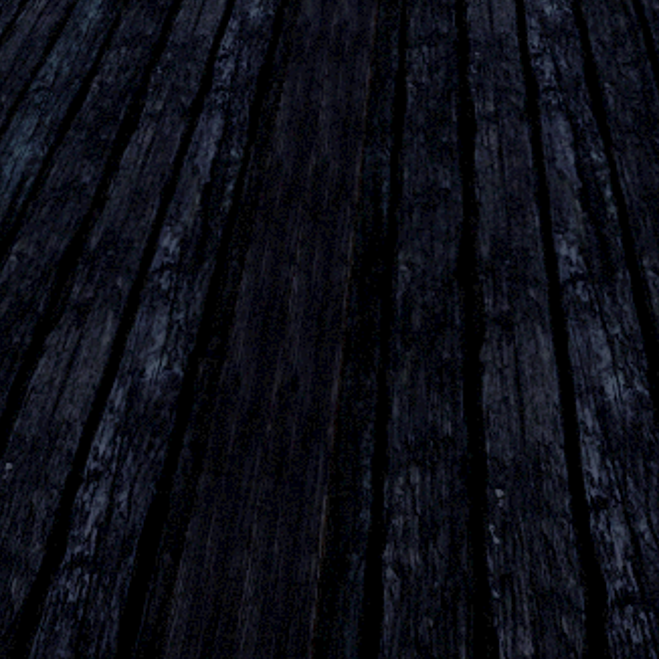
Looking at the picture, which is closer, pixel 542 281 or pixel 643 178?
pixel 542 281

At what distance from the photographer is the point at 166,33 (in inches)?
101

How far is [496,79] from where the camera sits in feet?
7.32

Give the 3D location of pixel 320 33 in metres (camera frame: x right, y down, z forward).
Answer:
(-0.03, -1.14, 2.41)

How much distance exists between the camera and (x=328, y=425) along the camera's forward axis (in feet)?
5.22

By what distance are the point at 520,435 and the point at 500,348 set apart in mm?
240

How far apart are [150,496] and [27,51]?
1962 millimetres

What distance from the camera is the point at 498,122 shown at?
212 cm

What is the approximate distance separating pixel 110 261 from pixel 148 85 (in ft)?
2.70

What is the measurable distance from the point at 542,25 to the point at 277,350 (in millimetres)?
1689

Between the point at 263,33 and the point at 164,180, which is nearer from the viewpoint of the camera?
the point at 164,180

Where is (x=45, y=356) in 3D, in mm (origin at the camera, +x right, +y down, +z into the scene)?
(-769, 67, 1810)

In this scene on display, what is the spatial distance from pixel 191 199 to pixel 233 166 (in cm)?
18

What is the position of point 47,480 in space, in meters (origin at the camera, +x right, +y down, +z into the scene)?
(-0.68, 0.36, 1.63)

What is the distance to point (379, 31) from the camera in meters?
2.44

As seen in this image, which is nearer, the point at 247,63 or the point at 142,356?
the point at 142,356

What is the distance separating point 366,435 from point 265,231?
70cm

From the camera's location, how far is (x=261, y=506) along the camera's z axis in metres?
1.51

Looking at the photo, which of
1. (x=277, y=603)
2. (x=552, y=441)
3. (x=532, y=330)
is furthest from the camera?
(x=532, y=330)

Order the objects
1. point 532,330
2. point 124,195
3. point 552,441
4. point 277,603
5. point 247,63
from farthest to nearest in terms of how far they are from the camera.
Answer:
point 247,63 > point 124,195 > point 532,330 > point 552,441 > point 277,603

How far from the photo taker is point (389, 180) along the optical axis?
6.66 feet

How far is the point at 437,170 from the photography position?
2.03m

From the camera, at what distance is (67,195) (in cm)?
212
